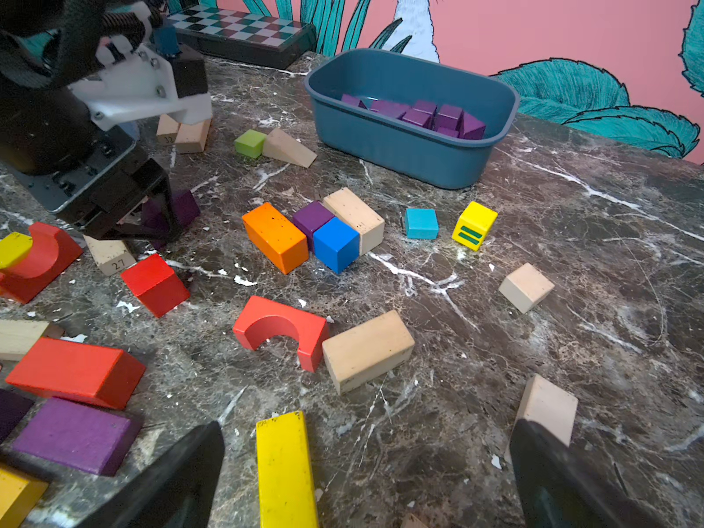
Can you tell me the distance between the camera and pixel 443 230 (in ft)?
1.024

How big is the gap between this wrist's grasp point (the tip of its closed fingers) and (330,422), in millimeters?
119

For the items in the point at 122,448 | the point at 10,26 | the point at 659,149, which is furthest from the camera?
the point at 659,149

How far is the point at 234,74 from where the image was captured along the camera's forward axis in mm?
524

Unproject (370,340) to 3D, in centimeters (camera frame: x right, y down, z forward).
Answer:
(1.3, 5.0, 20.5)

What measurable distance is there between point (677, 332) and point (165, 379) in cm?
41.8

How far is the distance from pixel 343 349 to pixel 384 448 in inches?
2.59

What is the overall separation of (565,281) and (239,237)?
0.320 m

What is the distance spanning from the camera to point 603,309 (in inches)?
10.11

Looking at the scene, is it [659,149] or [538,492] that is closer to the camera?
[538,492]

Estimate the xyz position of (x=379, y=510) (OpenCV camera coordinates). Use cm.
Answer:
(1.6, 13.7, 17.2)

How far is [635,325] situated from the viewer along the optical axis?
9.75 inches

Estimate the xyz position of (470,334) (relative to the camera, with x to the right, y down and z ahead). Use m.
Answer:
(0.098, 0.055, 0.241)

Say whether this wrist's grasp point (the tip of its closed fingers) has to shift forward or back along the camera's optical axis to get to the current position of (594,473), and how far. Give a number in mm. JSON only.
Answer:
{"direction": "back", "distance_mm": 27}

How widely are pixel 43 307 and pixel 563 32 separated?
67.9cm

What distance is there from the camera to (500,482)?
0.180 metres

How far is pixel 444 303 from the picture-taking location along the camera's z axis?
258 millimetres

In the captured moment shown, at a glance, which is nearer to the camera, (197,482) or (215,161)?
(197,482)

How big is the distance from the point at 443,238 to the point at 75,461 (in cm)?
31.7

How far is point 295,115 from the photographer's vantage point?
446 mm

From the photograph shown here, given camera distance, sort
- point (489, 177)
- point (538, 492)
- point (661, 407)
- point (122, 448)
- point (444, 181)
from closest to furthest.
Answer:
point (538, 492), point (122, 448), point (661, 407), point (444, 181), point (489, 177)

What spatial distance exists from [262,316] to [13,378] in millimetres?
150

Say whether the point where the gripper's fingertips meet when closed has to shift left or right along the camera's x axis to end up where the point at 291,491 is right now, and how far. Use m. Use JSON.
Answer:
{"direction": "left", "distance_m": 0.038}

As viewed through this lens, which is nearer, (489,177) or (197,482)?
(197,482)

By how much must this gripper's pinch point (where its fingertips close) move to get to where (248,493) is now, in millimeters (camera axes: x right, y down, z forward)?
(-66, 76, 84)

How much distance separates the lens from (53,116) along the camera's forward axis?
0.182 meters

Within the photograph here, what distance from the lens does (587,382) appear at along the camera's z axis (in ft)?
0.716
